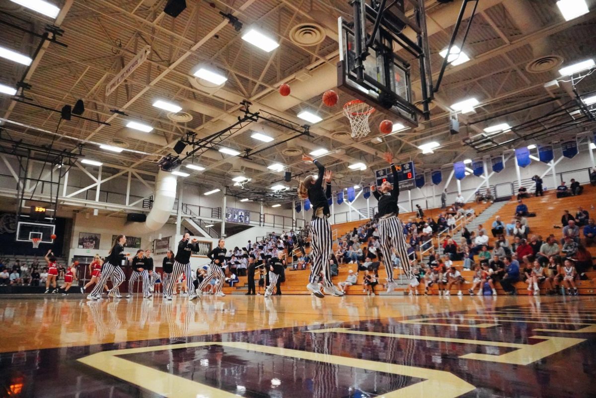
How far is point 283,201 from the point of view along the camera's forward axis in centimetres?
2931

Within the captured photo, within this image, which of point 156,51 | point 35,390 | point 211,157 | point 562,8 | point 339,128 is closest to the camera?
point 35,390

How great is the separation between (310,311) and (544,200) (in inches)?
673

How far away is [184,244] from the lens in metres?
9.44

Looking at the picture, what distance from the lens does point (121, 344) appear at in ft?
6.81

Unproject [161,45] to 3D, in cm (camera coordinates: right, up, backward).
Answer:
(-454, 509, -1209)

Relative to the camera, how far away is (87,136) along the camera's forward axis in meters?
18.2

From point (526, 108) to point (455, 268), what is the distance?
795cm

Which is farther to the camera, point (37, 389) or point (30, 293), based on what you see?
point (30, 293)

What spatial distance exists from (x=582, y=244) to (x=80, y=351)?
14.1 meters

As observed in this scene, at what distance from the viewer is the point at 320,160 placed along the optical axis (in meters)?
21.9

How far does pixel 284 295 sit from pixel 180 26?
9815 millimetres

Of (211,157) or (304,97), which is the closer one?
(304,97)

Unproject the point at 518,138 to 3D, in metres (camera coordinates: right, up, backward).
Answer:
(10.65, 2.94, -17.61)

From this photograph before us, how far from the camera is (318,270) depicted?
17.5ft

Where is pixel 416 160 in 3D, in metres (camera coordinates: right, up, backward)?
(7.45, 2.39, -22.91)

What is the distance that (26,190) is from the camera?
63.9 ft

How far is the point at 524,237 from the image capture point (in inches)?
523

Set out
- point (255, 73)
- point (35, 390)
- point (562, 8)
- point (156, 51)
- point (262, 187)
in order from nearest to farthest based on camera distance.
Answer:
1. point (35, 390)
2. point (562, 8)
3. point (156, 51)
4. point (255, 73)
5. point (262, 187)

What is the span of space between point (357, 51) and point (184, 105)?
37.2 ft

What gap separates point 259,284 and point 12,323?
46.3 ft

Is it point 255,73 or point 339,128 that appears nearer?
point 255,73

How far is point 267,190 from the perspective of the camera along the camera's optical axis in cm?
2878
